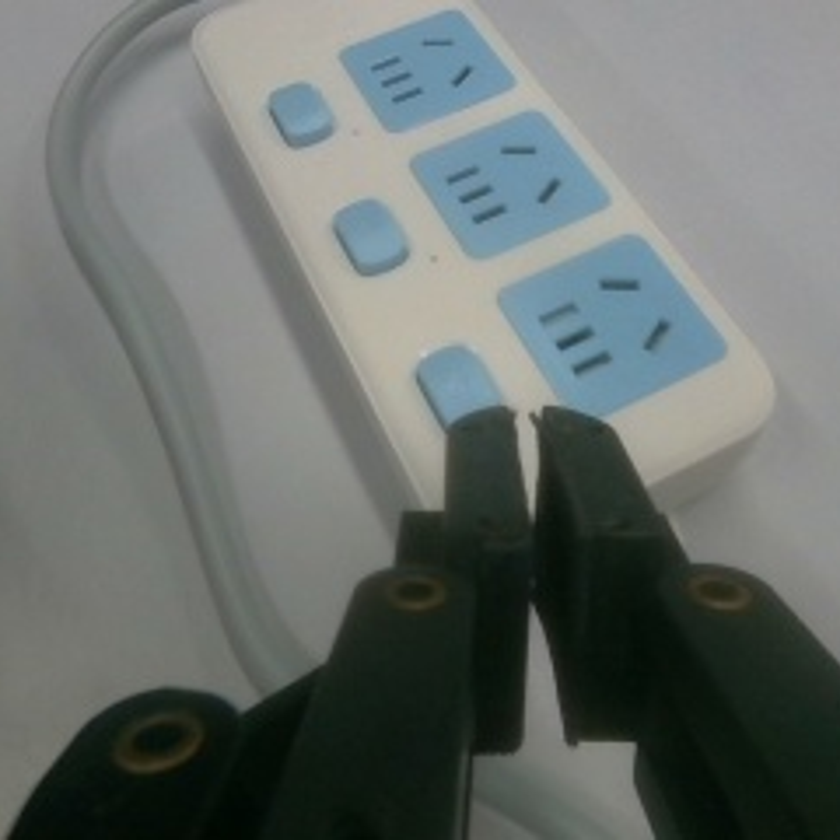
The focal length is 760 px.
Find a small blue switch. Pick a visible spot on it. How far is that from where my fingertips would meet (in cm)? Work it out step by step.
Where the fingertips would meet: at (517, 464), depth ≈ 11.2 cm
Small blue switch: at (456, 379), depth ≈ 14.5 cm
Forward = object depth − fingertip depth = 14.5 − 11.2 = 3.3 cm
Right of the fingertips ≈ -0.9 cm
Down from the fingertips ≈ -1.4 cm
Total distance = √(forward² + right² + down²) = √(3.3² + (-0.9)² + (-1.4)²) = 3.7 cm
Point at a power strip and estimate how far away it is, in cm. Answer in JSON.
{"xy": [505, 288], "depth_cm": 15.4}
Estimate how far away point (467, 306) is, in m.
0.153
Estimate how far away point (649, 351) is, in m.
0.147
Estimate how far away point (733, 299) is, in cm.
18.7
